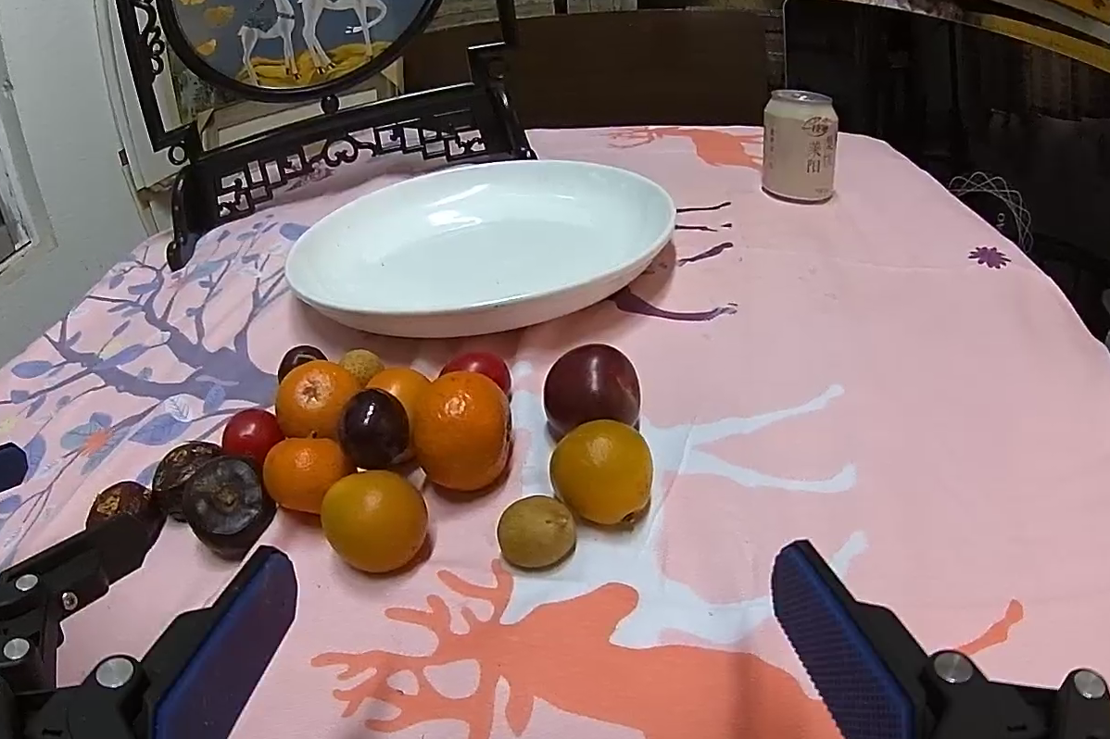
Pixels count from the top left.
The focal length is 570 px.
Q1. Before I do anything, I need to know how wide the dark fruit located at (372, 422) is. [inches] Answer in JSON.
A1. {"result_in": 1.0}

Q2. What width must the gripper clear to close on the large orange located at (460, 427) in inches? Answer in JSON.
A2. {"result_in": 1.4}

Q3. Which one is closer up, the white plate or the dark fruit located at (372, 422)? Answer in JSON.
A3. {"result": "dark fruit"}

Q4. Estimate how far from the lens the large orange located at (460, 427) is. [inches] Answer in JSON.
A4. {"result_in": 8.0}

